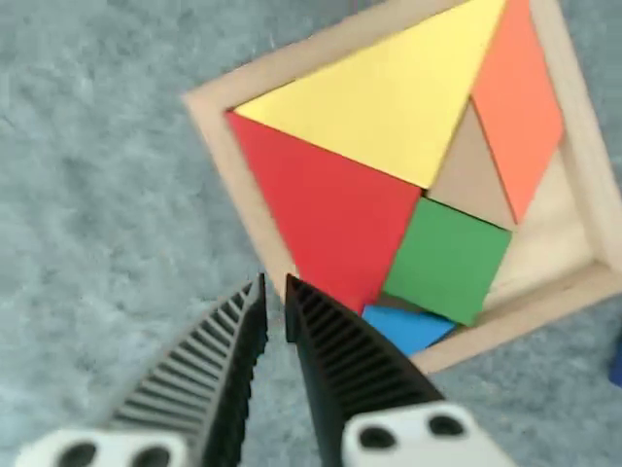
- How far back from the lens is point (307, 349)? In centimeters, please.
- The depth is 9.9 centimeters.
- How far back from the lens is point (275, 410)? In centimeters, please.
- The depth is 16.1 centimeters.
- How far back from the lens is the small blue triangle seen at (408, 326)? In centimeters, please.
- The depth is 15.3 centimeters.
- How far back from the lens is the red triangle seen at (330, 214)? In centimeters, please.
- The depth is 14.3 centimeters.
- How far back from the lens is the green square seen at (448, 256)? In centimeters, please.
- The depth is 14.6 centimeters.
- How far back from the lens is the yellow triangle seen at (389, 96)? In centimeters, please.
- The depth is 13.7 centimeters.
